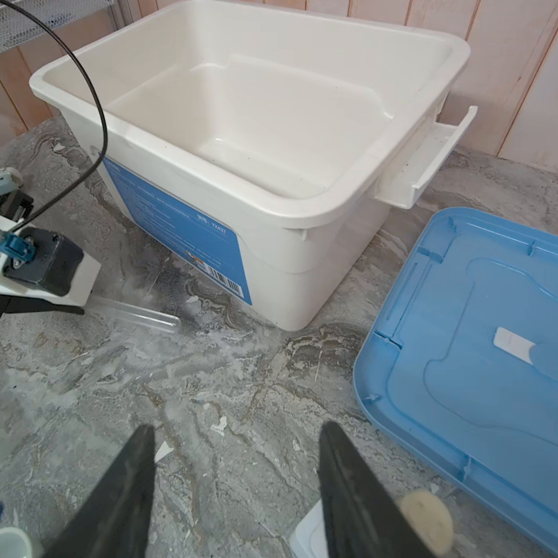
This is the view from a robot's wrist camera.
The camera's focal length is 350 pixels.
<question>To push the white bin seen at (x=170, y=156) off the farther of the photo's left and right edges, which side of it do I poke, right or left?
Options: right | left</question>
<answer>left</answer>
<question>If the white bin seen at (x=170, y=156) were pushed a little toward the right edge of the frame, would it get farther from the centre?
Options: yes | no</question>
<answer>no</answer>
